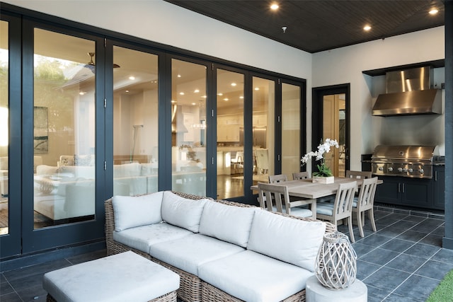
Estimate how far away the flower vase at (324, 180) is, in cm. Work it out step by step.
Edges: (312, 180), (334, 180)
Physical span: about 32.6 cm
Apparent span = 334 - 312 = 22 px
Focal length: about 320 px
Depth = focal length * physical span / apparent span = 320 * 32.6 / 22 = 474.2 cm
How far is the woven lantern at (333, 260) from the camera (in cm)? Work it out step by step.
Edges: (336, 231), (336, 289)
Physical span: about 33.4 cm
Apparent span = 289 - 231 = 58 px
Depth = focal length * physical span / apparent span = 320 * 33.4 / 58 = 184.3 cm
